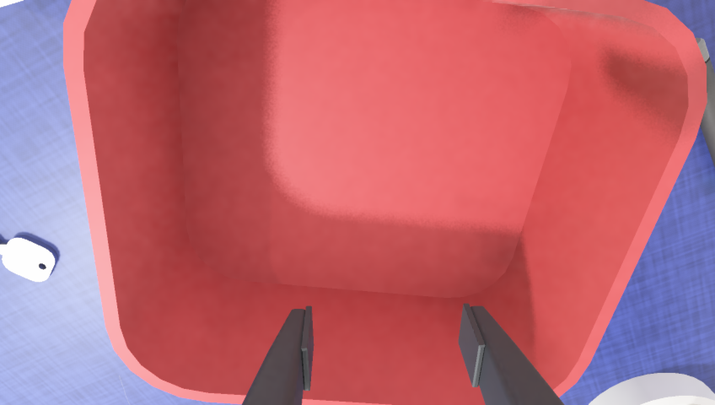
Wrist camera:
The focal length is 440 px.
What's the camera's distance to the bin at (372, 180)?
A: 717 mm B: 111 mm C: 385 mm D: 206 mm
D
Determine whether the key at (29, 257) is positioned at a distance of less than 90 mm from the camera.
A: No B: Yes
A
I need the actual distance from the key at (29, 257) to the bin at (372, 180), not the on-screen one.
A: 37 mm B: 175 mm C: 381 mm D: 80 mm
B
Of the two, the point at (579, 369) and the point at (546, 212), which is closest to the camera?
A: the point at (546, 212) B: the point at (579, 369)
B
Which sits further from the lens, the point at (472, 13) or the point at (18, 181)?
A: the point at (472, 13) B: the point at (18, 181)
B
